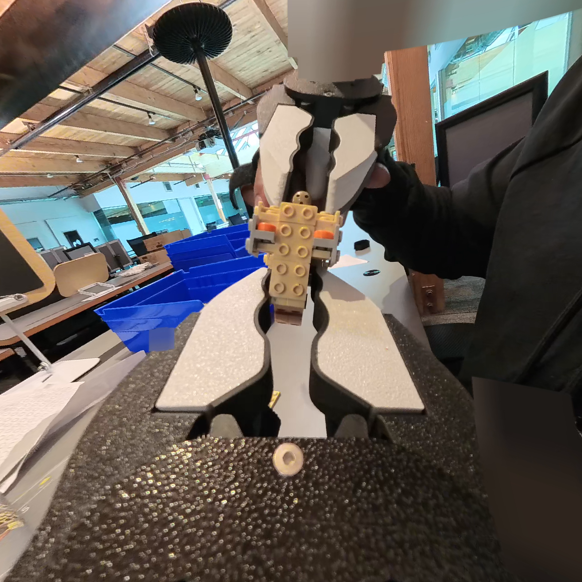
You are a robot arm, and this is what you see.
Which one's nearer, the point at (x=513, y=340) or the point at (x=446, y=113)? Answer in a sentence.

The point at (x=513, y=340) is closest.

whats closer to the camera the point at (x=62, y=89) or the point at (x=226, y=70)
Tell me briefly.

The point at (x=62, y=89), by the look of it.

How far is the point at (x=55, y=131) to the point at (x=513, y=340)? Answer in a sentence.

That's roughly 7.08 m.

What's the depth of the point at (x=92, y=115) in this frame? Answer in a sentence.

It's 4.61 m away.

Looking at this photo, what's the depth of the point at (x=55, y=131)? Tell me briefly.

Roughly 4.66 m.

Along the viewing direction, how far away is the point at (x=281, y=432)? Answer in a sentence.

Its depth is about 0.23 m.

